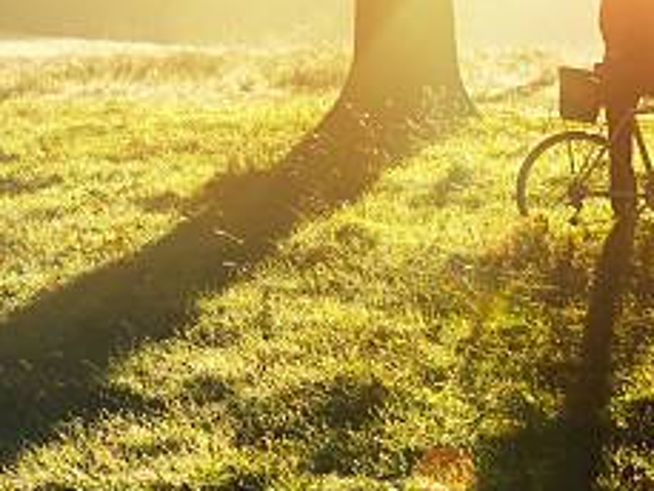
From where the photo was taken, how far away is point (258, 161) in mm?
15124

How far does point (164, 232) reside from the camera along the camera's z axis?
1209cm

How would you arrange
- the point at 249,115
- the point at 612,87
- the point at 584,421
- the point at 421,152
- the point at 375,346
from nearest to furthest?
the point at 584,421
the point at 375,346
the point at 612,87
the point at 421,152
the point at 249,115

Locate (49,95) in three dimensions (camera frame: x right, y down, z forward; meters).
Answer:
(-4.36, -2.40, 25.16)

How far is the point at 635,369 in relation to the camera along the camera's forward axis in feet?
25.5

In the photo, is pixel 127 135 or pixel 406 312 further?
pixel 127 135

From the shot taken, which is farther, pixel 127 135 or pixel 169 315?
pixel 127 135

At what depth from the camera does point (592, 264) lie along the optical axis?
1009 cm

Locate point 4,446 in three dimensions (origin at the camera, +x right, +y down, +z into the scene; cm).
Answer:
(-147, 92, 747)

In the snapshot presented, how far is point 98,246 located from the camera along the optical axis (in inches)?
464

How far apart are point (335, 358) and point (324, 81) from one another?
59.0 feet

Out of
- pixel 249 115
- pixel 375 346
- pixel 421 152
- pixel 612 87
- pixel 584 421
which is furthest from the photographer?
pixel 249 115

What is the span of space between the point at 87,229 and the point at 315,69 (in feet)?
50.2

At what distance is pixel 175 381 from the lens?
8.25m

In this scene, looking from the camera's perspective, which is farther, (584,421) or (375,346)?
(375,346)

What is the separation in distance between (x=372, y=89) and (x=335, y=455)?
1090 centimetres

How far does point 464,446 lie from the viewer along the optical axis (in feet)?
22.8

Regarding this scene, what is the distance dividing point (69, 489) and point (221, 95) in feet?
57.2

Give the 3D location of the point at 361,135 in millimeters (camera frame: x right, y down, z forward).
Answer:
(353, -1132, 15944)

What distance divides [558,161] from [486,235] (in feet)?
4.94

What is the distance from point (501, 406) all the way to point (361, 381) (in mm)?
847

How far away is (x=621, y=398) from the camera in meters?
7.39

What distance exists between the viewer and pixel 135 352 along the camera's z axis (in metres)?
8.85
